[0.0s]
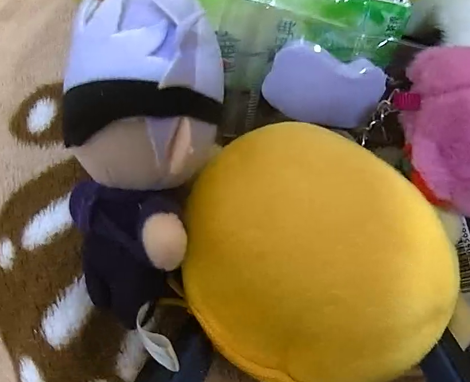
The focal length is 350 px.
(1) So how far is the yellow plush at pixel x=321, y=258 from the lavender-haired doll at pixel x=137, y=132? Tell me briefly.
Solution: Around 0.05 m.
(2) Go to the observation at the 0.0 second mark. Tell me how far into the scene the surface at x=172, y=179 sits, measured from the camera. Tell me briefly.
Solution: 0.09 m from the camera.
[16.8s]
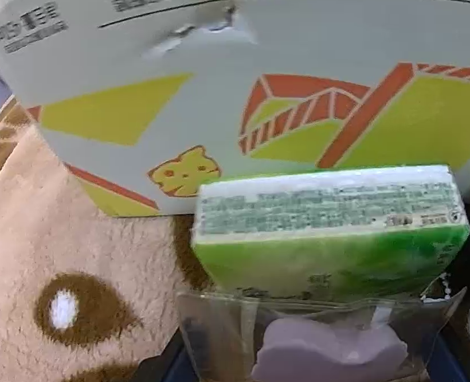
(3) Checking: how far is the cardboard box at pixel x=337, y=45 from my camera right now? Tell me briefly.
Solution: It's 0.08 m away.
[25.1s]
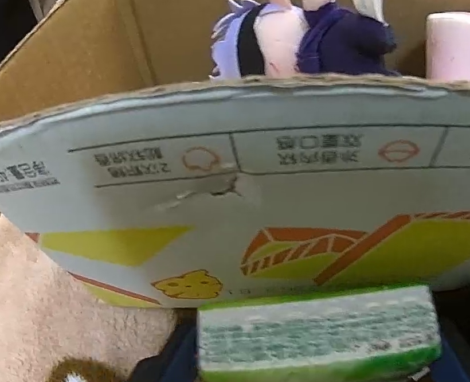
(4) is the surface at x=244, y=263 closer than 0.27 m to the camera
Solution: Yes
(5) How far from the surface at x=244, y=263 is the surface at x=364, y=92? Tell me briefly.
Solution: ~0.07 m
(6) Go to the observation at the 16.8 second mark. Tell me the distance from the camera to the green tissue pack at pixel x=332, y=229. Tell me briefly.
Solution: Somewhere near 0.09 m.
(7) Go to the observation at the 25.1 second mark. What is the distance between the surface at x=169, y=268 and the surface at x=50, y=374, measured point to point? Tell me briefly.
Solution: Close to 0.11 m.
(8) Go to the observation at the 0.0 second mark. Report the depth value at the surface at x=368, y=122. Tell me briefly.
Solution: Roughly 0.12 m.
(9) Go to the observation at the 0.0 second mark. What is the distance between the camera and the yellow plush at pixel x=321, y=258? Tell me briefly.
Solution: Maybe 0.08 m.
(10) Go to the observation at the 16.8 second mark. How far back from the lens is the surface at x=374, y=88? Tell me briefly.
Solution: Its depth is about 0.08 m.
